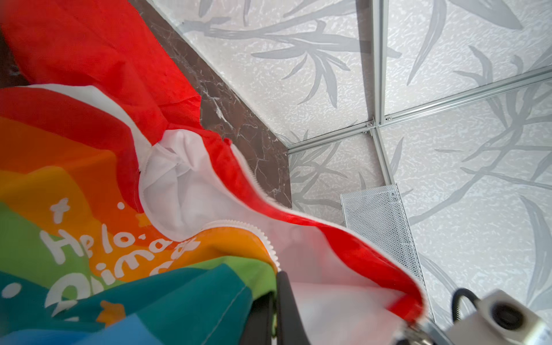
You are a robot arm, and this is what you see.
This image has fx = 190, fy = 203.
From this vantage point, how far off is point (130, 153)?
Estimated at 224 mm.
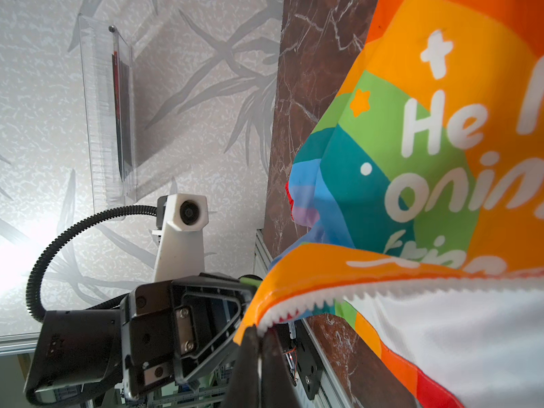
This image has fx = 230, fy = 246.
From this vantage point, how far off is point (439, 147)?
Estimated at 123 mm.
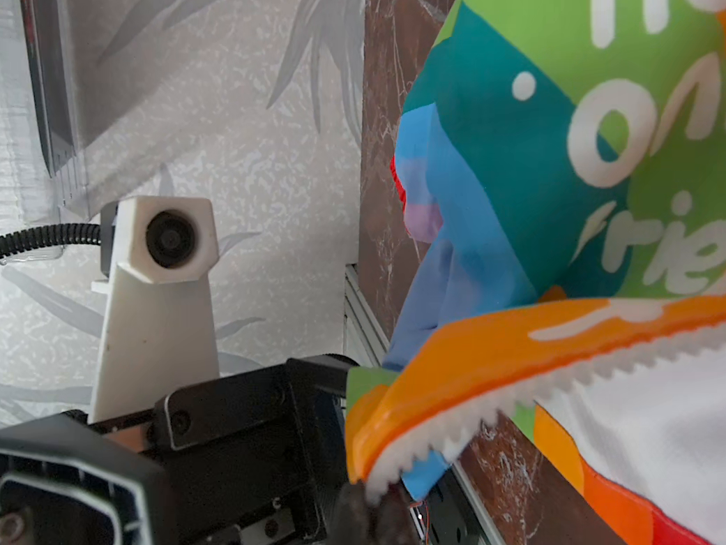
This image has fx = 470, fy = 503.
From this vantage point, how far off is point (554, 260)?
Estimated at 153 mm.
